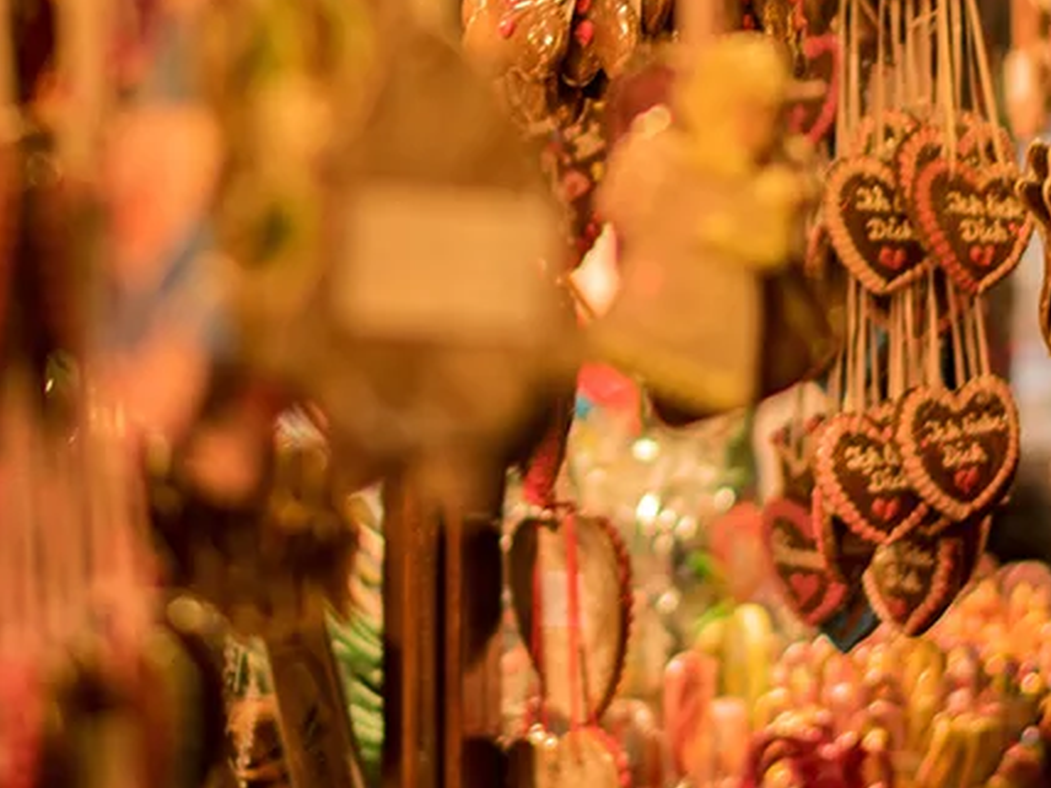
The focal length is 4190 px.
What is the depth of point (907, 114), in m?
2.260
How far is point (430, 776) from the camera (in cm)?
253.3
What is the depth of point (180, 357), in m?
1.333
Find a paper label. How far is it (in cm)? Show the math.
Position in the image: (440, 266)
Edges: (337, 263), (541, 268)
Size in the image = √((541 - 337)² + (268 - 263)²) = 204 px
True size ≈ 6.5 cm
Distance = focal length × true size / size in the image = 4190 × 6.5 / 204 = 133.5 cm
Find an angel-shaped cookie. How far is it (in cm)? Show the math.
Position in the image: (701, 231)
Edges: (669, 411), (737, 35)
Size in the image = √((737 - 669)² + (411 - 35)²) = 382 px
True size ≈ 13.1 cm
Distance = focal length × true size / size in the image = 4190 × 13.1 / 382 = 143.7 cm
